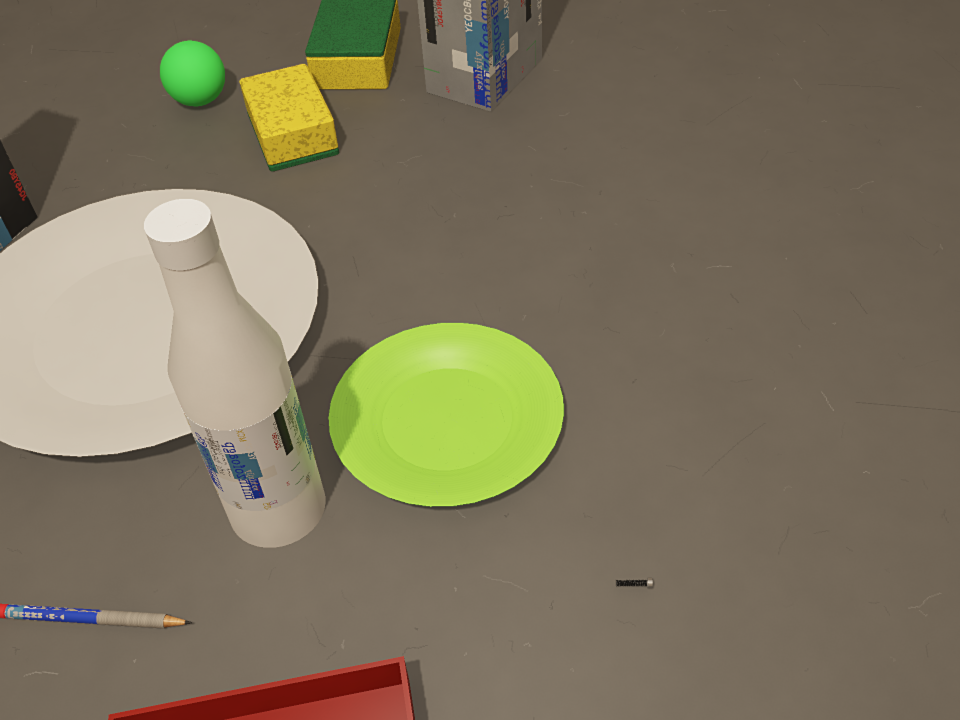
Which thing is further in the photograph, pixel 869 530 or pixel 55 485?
pixel 55 485

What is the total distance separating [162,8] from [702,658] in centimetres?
85.3

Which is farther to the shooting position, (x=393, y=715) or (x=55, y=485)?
(x=55, y=485)

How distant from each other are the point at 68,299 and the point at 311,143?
9.21 inches

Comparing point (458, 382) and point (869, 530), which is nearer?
point (869, 530)

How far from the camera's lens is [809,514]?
0.61 meters

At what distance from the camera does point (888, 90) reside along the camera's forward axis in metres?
0.89

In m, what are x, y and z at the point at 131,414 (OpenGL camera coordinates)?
(-0.232, -0.036, -0.673)

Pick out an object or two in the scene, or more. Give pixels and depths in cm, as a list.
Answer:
- ball (192,73): 88.3 cm
- plate (446,414): 66.5 cm

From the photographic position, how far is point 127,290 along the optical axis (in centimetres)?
75.9

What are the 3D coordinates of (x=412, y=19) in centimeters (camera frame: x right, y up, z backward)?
(-6.7, 34.0, -101.0)

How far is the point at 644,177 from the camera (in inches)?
32.54

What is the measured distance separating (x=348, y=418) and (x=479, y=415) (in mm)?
85

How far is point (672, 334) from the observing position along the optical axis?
0.71 meters

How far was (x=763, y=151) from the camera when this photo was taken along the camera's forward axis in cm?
84.2

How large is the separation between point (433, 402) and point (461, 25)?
35.6 centimetres

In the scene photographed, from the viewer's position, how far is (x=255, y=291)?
748 millimetres

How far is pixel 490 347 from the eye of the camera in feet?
2.27
